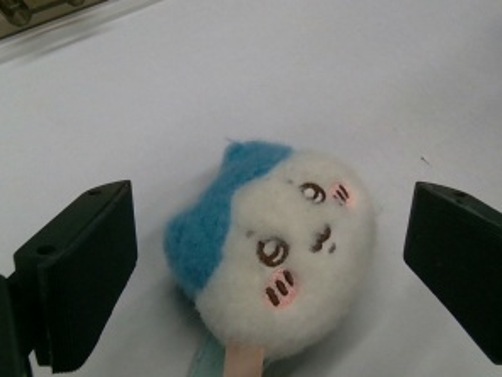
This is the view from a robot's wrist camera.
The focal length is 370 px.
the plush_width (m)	0.051
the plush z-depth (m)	0.095
